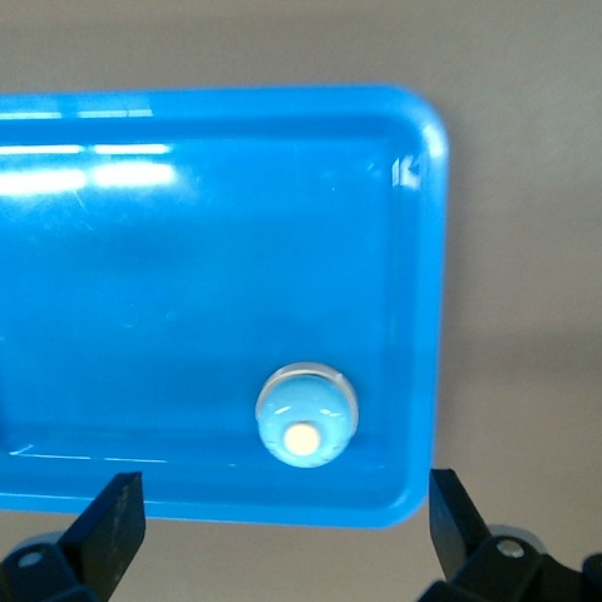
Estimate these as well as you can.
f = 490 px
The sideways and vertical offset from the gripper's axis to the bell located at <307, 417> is 1 cm right and 2 cm down.
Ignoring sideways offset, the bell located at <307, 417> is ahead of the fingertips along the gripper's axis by 12 cm.
